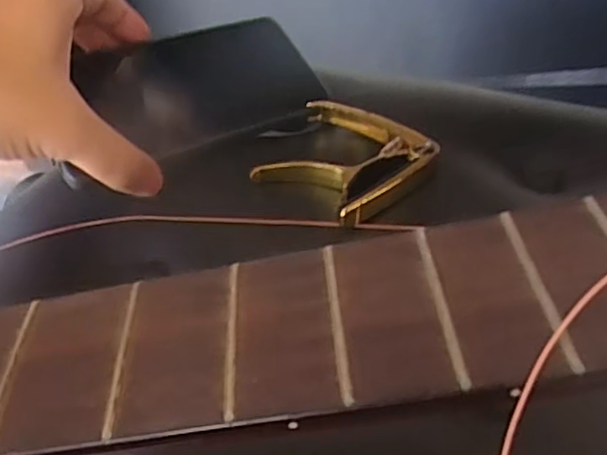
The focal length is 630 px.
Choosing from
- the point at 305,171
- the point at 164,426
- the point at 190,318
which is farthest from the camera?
the point at 305,171

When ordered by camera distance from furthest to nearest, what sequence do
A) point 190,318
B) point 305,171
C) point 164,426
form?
point 305,171
point 190,318
point 164,426

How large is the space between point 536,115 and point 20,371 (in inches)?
11.35

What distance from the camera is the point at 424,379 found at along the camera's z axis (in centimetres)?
13.3

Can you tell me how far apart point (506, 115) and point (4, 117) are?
0.256m

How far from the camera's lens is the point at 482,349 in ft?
0.443

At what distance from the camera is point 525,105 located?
0.345 meters

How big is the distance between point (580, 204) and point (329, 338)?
76 mm

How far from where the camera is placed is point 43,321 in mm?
167

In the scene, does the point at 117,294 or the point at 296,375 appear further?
the point at 117,294

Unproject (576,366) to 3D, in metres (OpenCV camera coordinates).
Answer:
(0.056, 0.028, 0.128)

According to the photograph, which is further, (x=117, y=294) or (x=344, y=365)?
(x=117, y=294)

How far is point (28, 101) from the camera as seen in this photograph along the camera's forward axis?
0.254 meters

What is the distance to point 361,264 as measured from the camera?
0.161 meters

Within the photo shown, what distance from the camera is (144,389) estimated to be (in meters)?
0.144

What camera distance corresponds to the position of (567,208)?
164 mm

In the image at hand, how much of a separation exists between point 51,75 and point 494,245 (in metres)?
0.196

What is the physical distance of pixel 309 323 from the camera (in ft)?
0.491

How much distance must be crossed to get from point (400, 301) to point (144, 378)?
0.205 feet

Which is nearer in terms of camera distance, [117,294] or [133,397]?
[133,397]

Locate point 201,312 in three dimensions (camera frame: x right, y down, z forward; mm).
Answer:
(-26, 22, 159)

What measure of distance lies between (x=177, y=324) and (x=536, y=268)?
0.291 feet

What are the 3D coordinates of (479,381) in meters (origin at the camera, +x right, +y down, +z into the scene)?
(0.036, 0.032, 0.130)
